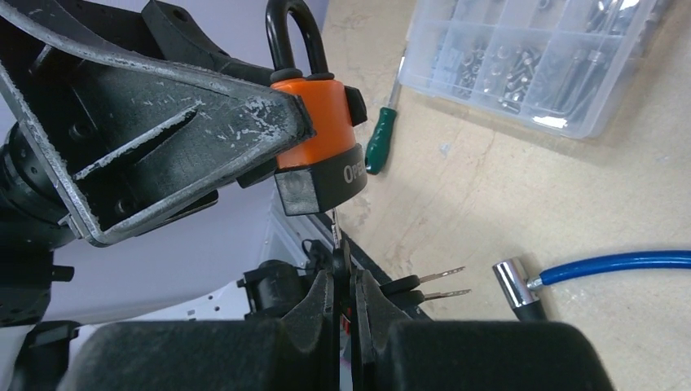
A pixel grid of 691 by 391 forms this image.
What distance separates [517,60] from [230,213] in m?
0.59

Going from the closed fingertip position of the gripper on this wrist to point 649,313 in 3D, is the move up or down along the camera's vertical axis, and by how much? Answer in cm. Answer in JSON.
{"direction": "down", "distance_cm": 5.2}

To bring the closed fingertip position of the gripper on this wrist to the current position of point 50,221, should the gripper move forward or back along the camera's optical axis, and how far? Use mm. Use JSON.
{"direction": "forward", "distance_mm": 27}

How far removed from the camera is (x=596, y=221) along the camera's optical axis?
0.881ft

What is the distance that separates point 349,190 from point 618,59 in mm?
220

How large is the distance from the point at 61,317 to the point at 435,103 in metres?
0.74

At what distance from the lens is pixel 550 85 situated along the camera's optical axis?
0.26 meters

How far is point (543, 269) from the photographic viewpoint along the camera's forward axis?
11.88 inches

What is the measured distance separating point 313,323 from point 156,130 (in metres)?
0.08

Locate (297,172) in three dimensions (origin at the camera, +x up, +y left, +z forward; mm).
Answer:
(9, 17, 112)

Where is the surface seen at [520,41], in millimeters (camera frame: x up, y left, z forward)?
(124, -132, 275)

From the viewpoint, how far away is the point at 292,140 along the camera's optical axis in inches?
4.03

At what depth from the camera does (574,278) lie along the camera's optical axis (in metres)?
0.27

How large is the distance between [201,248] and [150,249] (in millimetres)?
93

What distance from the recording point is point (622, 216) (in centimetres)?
25.5

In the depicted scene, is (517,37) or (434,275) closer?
(517,37)

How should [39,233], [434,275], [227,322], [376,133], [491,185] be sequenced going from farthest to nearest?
[376,133], [434,275], [491,185], [39,233], [227,322]

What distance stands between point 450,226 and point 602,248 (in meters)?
0.14

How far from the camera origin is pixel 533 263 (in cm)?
30.9

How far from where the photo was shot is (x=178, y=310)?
0.42 metres

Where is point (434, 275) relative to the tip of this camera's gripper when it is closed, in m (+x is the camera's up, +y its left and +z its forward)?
(-0.058, -0.094, 0.248)

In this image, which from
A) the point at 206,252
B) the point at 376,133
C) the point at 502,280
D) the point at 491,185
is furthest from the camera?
the point at 206,252

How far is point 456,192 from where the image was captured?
37.5 centimetres

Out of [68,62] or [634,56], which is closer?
[68,62]

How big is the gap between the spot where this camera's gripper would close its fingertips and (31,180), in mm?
146

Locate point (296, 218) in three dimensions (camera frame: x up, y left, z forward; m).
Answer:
(-0.034, 0.104, 0.660)

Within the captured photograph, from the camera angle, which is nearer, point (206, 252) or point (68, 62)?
point (68, 62)
